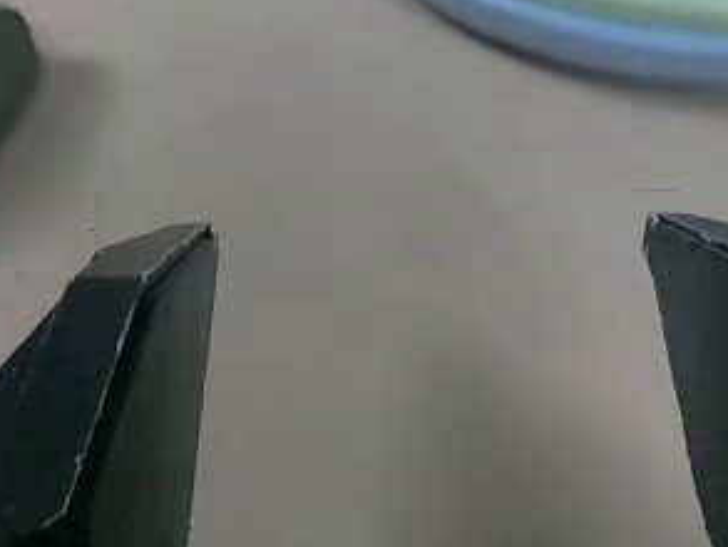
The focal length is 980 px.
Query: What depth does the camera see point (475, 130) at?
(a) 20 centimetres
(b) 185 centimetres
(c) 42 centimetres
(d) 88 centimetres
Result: a
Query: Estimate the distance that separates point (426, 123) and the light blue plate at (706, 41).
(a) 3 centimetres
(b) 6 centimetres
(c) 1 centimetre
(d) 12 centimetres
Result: b
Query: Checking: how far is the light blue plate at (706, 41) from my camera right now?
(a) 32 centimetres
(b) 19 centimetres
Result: b
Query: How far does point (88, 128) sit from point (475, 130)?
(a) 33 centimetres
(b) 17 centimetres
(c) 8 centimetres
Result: c
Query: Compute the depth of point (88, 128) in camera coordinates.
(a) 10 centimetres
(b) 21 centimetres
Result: b
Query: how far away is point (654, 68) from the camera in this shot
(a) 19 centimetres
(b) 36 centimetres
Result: a
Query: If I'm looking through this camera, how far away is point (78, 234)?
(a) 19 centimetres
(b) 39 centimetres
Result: a
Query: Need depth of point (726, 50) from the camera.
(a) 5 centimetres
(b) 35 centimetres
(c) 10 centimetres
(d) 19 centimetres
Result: d
